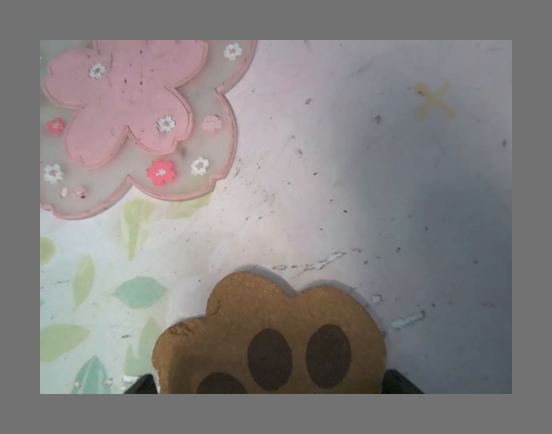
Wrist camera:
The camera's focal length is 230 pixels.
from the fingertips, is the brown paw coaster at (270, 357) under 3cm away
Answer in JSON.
{"result": true}

